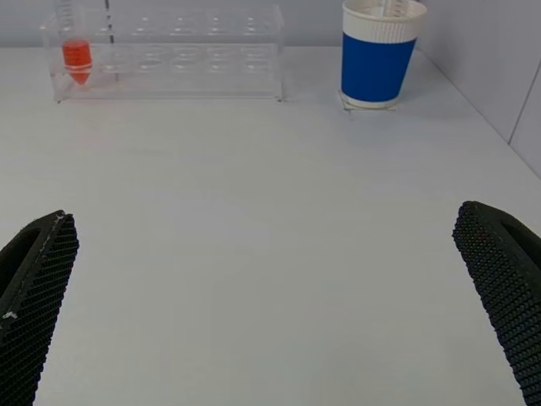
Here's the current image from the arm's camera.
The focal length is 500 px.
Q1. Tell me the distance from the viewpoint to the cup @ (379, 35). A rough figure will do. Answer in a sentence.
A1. Relative to the camera, the cup @ (379, 35) sits at a depth of 18 inches.

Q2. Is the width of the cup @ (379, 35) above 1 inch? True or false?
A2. true

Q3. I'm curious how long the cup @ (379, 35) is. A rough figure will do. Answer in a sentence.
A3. The longest measurement of the cup @ (379, 35) is around 3 inches.

